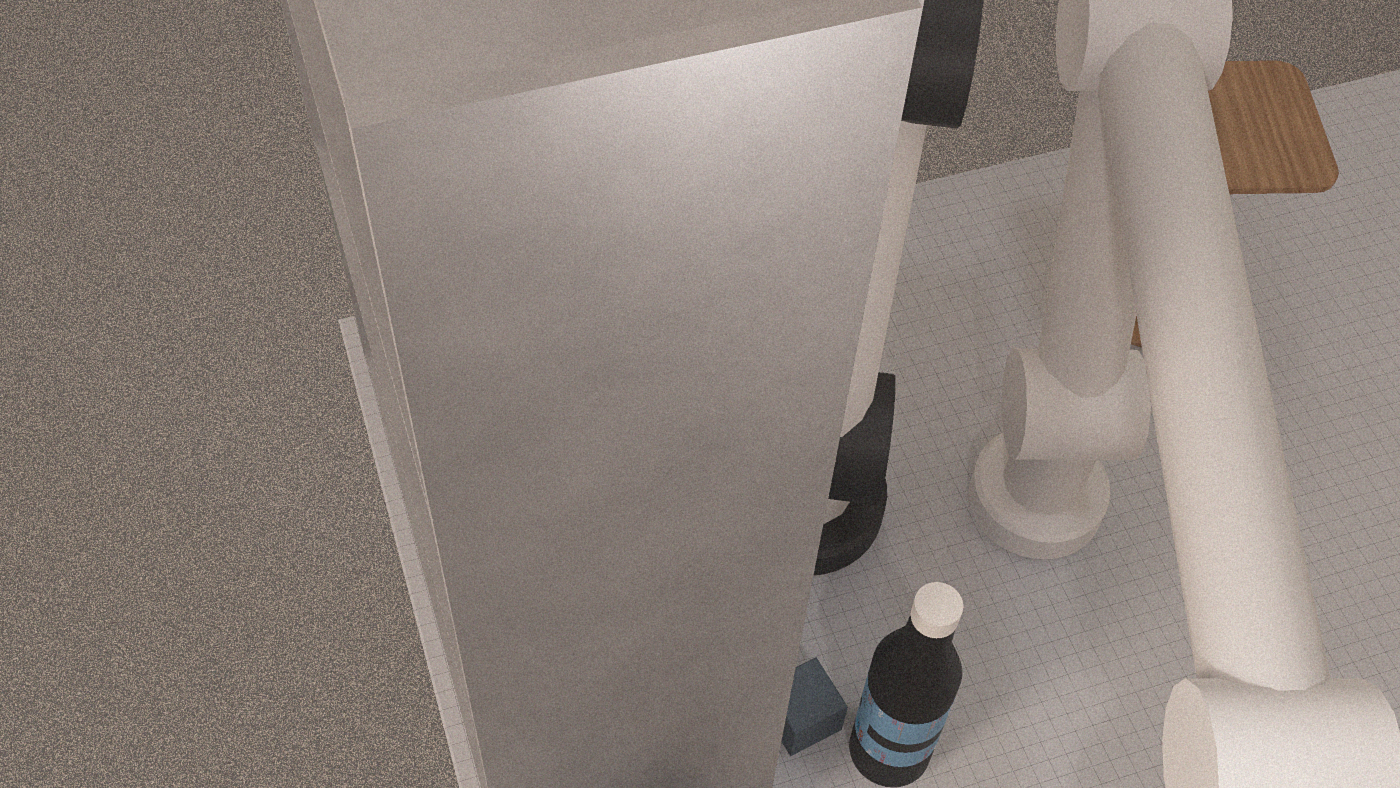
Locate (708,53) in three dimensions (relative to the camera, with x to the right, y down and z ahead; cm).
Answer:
(0.3, -10.4, 49.3)

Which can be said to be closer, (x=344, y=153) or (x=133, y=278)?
(x=344, y=153)

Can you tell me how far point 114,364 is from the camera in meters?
2.480

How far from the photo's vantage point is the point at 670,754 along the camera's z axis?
0.956 metres

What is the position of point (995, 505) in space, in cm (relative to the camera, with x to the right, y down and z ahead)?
(23.1, 8.7, 126.1)

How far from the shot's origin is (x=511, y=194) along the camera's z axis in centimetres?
51.5

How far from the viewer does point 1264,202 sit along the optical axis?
1496mm

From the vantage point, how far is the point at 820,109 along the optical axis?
0.530m

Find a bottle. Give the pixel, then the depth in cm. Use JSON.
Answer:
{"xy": [909, 691], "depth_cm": 104.3}

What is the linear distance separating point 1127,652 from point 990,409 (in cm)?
23.6

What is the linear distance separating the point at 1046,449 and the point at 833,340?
1.817 feet

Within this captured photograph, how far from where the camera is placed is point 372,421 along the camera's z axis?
1327 mm

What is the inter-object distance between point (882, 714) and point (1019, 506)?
0.257 m

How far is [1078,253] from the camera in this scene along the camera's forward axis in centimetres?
109.5

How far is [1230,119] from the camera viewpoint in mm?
1230

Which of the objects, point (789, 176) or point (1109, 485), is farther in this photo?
point (1109, 485)

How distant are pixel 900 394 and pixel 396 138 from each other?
921mm

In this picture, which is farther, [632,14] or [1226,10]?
[1226,10]
